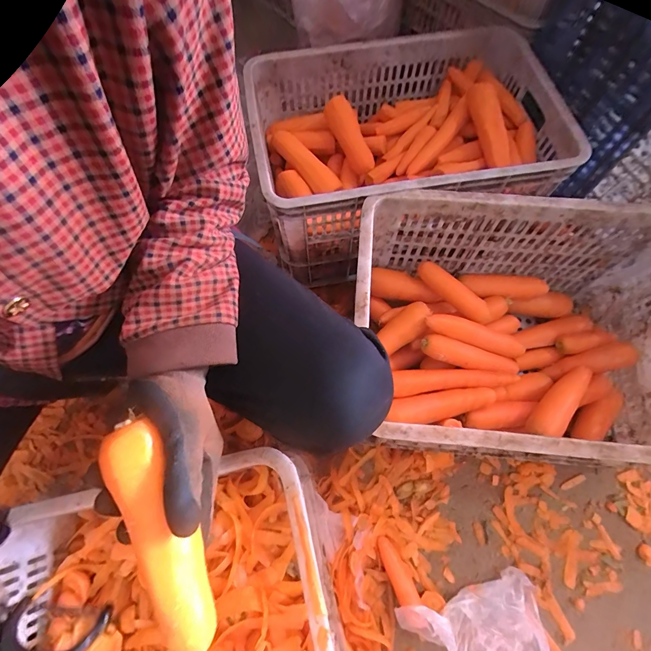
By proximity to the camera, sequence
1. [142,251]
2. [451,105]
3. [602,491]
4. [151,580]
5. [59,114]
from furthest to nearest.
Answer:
1. [451,105]
2. [602,491]
3. [142,251]
4. [151,580]
5. [59,114]

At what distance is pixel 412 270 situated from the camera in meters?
0.675

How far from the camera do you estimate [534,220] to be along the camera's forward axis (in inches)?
20.33

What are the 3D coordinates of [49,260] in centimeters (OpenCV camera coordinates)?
(-18.2, -4.3, 22.7)

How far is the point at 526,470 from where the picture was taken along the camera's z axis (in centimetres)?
61.7

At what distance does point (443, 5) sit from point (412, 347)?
70.4 cm

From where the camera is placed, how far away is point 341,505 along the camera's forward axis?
22.91 inches

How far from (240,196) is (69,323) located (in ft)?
0.637

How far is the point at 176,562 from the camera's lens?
23.7cm

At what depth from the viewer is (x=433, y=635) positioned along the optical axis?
517mm

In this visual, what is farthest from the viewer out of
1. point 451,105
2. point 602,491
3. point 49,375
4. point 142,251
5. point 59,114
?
point 451,105

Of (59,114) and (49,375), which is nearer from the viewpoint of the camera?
(59,114)

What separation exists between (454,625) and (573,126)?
0.800 m

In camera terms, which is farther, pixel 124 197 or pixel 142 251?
pixel 142 251

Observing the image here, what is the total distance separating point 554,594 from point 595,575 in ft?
0.262

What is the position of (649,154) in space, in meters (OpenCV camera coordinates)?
(0.554, -0.293, 0.587)

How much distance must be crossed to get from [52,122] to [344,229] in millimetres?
463

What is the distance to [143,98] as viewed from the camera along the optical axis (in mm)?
197

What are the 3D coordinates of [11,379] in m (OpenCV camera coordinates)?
(-0.292, 0.050, 0.319)

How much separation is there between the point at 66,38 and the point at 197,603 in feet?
1.119

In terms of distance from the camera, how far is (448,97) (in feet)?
2.191

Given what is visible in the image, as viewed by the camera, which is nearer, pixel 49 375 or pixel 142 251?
pixel 142 251

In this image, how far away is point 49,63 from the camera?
0.168m
